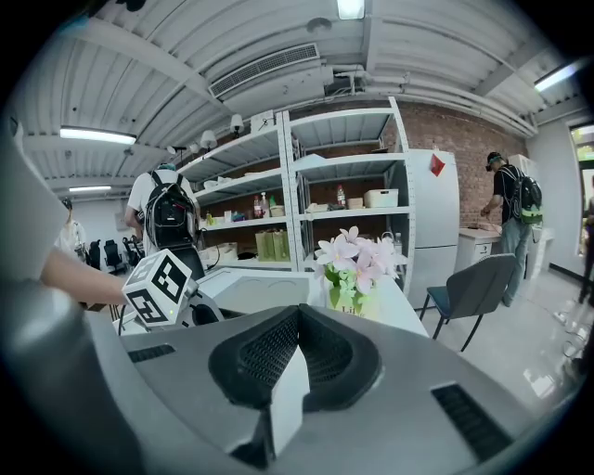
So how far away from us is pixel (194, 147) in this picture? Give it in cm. Around 148.7 cm.
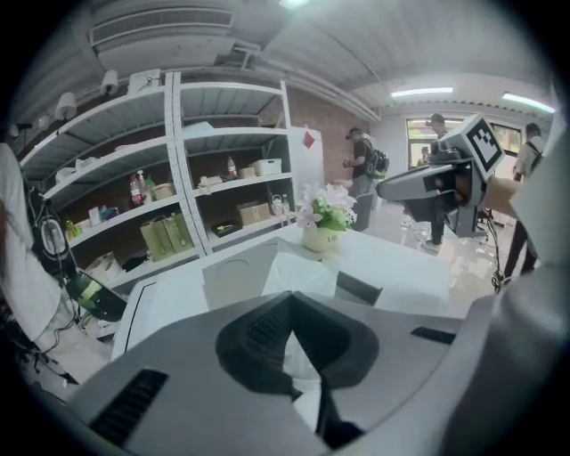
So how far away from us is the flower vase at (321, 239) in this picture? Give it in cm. Around 38.8 cm.
